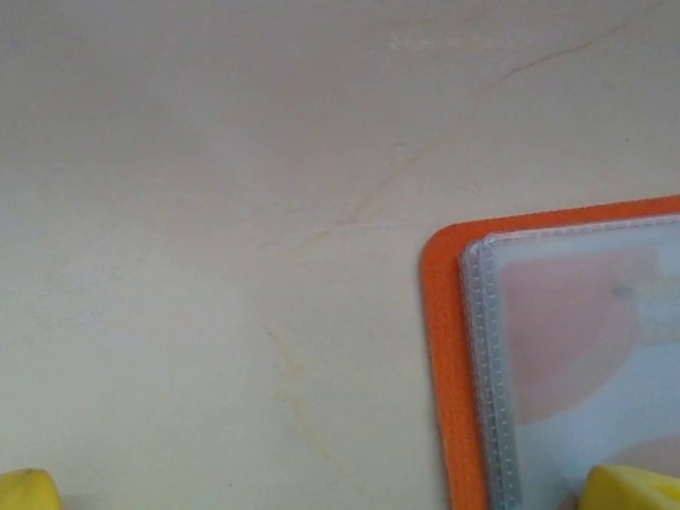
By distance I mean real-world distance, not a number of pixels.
What distance is there between the spot at pixel (416,446) and the spot at pixel (573,195)?
5.4 cm
I want to know how far the spot at pixel (638,350) is from the camera.
10.5 cm
What's the as-the-crow-flies distance from the spot at pixel (19,349) to the spot at pixel (638,350)?
11.2 cm
